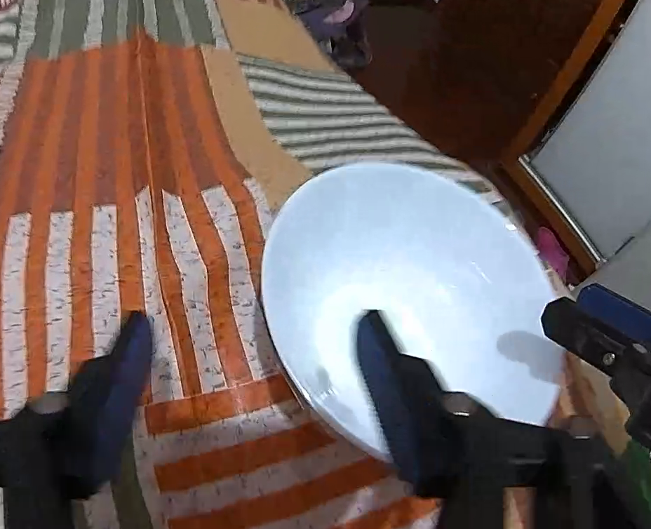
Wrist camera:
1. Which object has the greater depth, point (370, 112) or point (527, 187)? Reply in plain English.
Between point (370, 112) and point (527, 187), the greater distance from the camera belongs to point (527, 187).
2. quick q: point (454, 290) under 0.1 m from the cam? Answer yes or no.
no
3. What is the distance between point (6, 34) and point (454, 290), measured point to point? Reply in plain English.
The distance of point (6, 34) from point (454, 290) is about 0.419 m.
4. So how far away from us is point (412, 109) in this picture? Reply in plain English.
Relative to the camera, point (412, 109) sits at a depth of 1.393 m.
